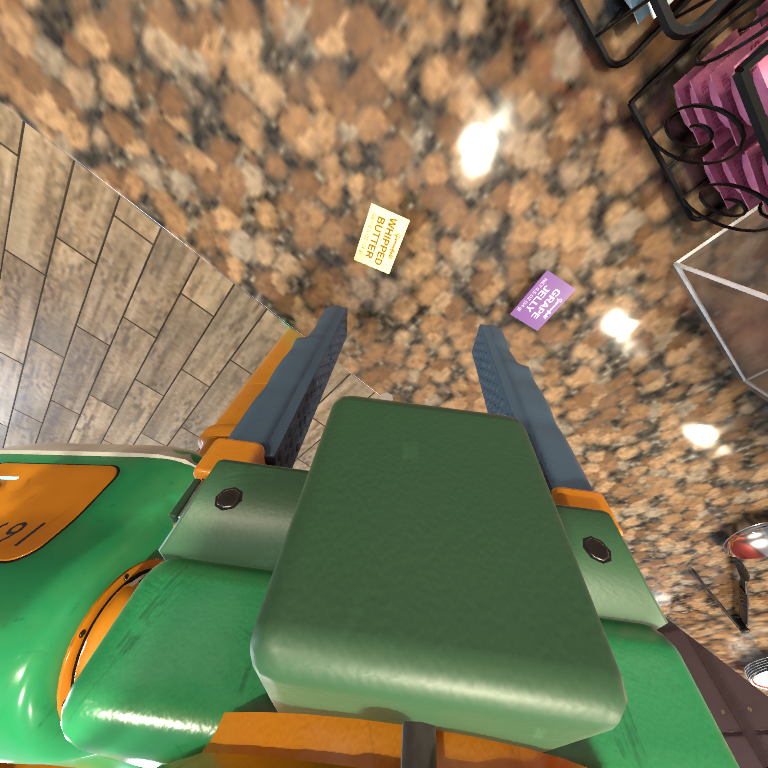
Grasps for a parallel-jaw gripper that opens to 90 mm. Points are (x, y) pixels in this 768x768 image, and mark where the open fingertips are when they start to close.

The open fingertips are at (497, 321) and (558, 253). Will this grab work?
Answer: Yes

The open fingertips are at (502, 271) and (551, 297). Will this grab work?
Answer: No

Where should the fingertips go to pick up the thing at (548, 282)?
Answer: [[515, 283], [559, 311]]

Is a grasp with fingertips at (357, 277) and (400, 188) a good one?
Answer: Yes

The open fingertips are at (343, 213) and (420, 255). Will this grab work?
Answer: Yes

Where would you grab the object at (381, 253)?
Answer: [[352, 225], [409, 250]]

